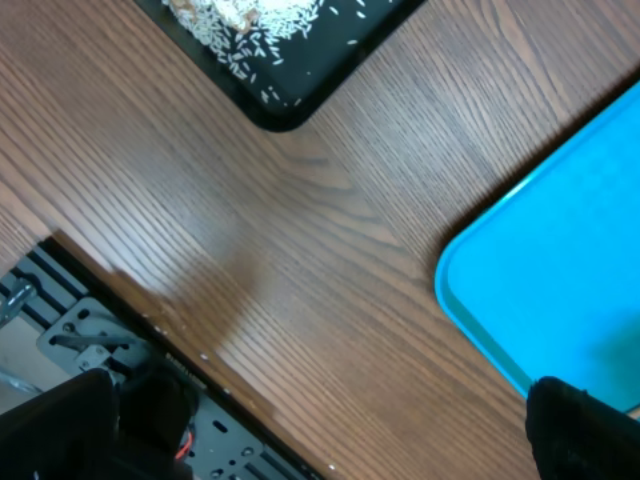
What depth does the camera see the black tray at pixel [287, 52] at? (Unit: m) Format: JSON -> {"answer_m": 0.301}
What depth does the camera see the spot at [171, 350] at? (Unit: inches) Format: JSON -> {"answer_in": 15.1}
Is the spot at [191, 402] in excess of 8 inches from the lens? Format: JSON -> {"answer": true}
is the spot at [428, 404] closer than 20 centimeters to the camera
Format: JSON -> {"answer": false}
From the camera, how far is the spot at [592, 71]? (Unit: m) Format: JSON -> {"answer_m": 0.310}
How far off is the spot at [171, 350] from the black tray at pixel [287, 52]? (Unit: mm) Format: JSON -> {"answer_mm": 265}
